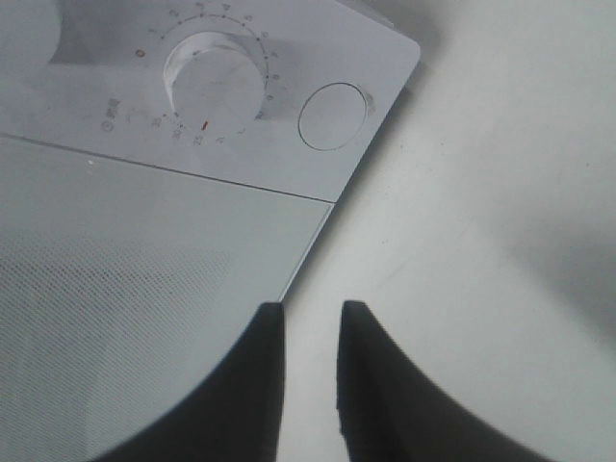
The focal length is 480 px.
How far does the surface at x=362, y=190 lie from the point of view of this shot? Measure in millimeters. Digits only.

277

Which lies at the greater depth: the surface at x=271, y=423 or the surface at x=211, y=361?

surface at x=211, y=361

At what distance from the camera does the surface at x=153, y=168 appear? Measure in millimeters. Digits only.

214

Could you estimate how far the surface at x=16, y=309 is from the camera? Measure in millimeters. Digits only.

233

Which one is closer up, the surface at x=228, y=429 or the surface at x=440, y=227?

surface at x=228, y=429

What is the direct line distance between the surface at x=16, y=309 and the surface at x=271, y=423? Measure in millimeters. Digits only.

193

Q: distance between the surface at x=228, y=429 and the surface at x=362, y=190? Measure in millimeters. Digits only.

219

